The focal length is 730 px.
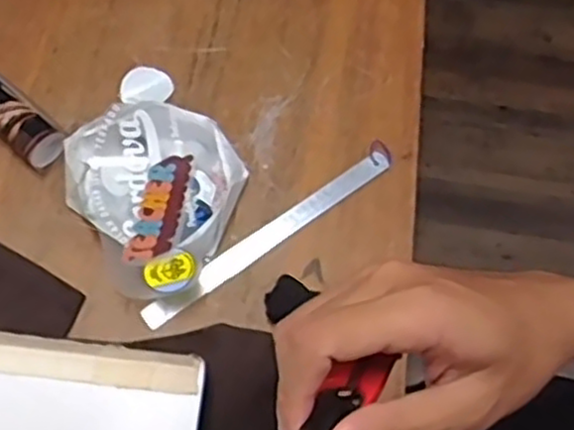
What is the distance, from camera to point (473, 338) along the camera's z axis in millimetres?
269

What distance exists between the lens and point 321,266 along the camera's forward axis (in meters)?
0.828

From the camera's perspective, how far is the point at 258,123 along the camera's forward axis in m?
0.894

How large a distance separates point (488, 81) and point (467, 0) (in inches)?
11.69

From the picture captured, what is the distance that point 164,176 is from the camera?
834mm

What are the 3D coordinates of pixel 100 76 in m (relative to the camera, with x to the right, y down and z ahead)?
(-0.228, -0.170, 0.900)

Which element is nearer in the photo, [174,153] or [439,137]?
[174,153]

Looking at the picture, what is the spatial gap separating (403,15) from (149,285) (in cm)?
49.9

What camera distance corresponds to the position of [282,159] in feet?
2.867

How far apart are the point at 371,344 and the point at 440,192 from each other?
150.6cm

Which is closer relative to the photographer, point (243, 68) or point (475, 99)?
point (243, 68)

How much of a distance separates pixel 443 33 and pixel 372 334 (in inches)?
70.05

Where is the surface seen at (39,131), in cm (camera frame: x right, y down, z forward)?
(-28.4, -9.6, 84.1)

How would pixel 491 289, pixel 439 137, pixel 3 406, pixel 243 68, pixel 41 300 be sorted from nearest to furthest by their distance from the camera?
1. pixel 491 289
2. pixel 3 406
3. pixel 41 300
4. pixel 243 68
5. pixel 439 137

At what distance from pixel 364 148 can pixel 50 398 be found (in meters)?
0.466

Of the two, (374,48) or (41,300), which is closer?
(41,300)

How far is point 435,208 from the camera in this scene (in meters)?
1.711

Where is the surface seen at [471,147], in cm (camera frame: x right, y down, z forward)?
(44.2, -16.3, 176.3)

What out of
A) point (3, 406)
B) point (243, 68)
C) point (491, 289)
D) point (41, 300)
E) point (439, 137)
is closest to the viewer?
point (491, 289)

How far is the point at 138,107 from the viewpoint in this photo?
2.757ft

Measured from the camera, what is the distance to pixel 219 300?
2.667ft

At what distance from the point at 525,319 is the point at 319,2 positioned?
2.468ft

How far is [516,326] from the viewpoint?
0.925ft
